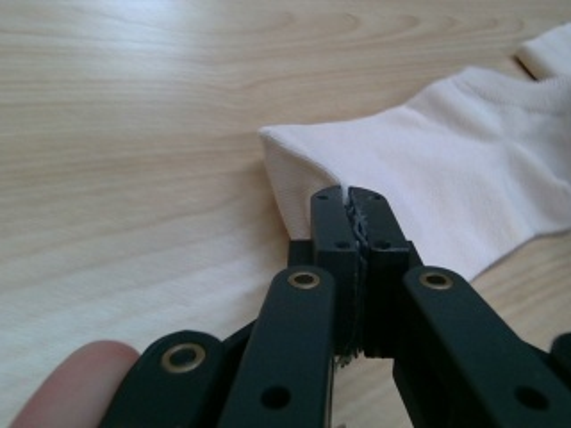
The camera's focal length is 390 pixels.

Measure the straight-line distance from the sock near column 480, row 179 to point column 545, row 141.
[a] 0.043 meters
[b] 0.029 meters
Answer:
a
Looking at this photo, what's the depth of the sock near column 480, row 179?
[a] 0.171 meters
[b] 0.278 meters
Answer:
a
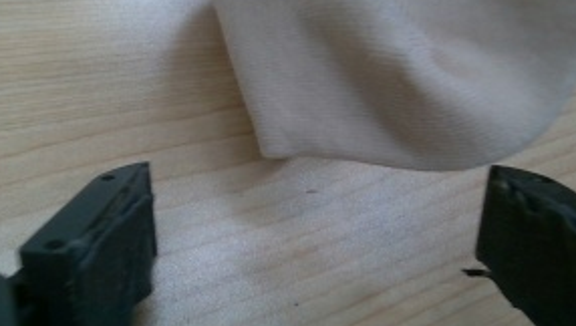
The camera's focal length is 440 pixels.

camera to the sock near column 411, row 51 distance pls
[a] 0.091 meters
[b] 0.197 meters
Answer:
a
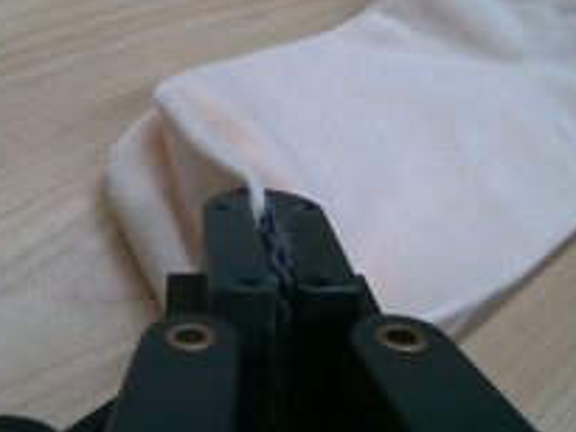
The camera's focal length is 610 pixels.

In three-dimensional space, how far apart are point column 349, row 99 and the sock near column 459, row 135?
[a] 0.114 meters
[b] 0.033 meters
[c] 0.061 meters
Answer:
b
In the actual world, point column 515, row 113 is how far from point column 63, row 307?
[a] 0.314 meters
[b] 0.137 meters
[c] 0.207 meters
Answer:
b
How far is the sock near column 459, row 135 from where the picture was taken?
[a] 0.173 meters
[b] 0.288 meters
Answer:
a
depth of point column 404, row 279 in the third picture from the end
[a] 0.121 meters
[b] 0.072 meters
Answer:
b
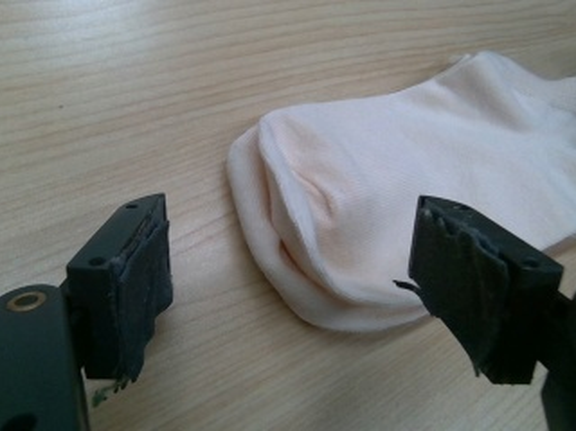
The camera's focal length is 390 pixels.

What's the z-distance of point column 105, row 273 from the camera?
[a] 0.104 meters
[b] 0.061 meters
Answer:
b
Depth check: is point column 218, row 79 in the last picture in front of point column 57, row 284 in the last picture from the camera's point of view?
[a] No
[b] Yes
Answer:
a
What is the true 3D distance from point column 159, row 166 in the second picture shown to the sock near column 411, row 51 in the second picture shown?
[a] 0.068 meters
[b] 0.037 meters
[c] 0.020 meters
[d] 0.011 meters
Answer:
a
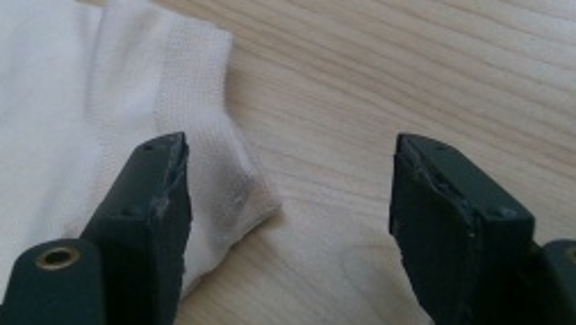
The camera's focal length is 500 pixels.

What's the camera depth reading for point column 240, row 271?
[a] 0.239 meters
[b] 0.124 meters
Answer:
b
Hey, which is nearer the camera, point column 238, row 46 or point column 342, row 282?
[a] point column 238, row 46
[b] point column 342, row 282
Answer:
b
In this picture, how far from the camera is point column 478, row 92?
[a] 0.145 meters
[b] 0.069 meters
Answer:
a
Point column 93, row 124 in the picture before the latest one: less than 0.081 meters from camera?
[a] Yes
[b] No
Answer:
b
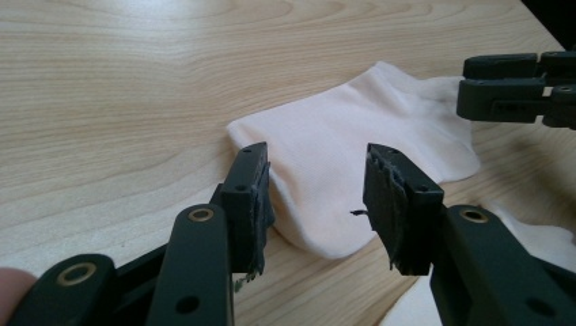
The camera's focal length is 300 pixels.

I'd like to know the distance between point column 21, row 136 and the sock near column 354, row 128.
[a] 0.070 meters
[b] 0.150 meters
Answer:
b
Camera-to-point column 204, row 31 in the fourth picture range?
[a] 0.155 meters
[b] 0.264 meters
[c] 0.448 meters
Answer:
a
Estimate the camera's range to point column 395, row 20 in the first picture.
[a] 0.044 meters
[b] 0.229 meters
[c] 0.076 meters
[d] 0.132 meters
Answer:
b
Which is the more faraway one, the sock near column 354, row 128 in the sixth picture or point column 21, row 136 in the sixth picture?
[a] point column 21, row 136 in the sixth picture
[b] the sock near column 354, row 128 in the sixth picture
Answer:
b
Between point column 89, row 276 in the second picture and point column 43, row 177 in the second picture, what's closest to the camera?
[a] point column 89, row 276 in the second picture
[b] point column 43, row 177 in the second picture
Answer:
a
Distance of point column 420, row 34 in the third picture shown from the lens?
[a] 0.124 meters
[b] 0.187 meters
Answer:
b
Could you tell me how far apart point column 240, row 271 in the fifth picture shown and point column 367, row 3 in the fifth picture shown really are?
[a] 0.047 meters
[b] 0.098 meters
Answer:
b
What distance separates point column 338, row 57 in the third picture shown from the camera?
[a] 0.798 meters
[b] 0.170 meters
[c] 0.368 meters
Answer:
b
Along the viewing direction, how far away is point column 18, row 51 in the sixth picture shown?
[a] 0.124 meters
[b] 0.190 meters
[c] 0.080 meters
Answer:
a
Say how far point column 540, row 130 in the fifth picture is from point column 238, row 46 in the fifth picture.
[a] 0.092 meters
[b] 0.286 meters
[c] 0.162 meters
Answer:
a
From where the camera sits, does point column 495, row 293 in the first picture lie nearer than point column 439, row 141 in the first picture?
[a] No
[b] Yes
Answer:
b
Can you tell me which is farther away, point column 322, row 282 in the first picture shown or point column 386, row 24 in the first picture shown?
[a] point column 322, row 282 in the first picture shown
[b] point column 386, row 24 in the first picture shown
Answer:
b
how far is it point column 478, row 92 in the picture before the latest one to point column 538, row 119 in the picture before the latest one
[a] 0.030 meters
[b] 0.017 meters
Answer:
b
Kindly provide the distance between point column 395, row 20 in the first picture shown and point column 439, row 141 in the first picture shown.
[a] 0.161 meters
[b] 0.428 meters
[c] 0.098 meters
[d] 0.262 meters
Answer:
c
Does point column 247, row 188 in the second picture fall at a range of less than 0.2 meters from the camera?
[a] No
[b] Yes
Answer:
b
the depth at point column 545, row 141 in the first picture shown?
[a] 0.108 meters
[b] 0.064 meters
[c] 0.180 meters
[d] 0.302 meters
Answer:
c
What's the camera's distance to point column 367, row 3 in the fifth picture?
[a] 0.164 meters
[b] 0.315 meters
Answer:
a
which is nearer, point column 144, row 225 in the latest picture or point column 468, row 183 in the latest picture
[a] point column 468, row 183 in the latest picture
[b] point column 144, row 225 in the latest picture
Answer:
b
